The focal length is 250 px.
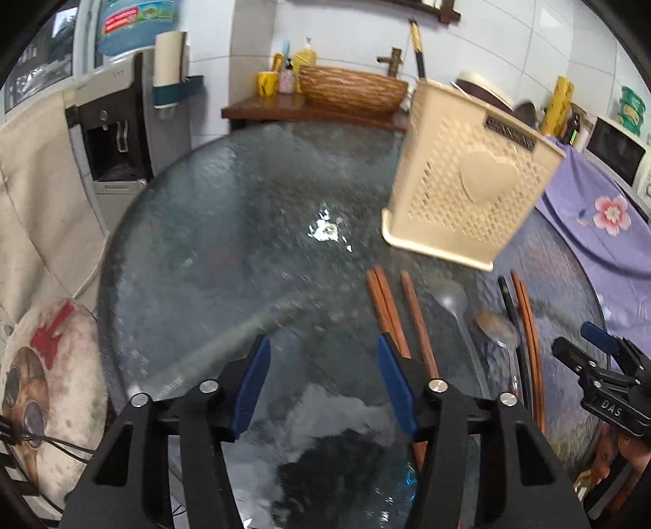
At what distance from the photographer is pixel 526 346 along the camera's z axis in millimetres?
174

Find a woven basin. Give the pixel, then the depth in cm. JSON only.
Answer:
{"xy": [350, 88], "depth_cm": 58.1}

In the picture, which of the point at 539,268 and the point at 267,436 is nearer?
the point at 267,436

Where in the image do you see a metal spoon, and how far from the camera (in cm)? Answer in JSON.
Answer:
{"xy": [498, 330], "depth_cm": 17.2}

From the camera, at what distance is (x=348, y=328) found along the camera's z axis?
0.568ft

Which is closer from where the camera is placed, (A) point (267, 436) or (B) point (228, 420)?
(B) point (228, 420)

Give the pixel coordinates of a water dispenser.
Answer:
[113,134]

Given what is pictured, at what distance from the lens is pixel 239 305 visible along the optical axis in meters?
0.174

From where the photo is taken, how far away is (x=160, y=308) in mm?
160

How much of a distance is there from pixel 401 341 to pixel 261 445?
0.374 ft

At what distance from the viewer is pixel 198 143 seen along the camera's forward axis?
30.15 inches

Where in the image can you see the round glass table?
[227, 244]

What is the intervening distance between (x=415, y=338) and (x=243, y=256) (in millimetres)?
155

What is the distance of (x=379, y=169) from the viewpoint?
370mm

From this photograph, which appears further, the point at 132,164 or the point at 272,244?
the point at 132,164

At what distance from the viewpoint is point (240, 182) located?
29.0 cm

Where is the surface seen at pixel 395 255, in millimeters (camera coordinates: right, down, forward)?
(67, -17, 231)

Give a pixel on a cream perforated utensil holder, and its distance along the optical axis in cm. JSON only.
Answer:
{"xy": [464, 179], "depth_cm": 17.1}

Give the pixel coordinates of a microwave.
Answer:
(618, 151)

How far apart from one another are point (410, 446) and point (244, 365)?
0.113 m

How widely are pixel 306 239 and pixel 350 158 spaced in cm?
23.1

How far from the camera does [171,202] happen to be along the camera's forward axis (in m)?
0.250

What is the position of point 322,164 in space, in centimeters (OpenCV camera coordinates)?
(-0.3, -16.6, 35.4)
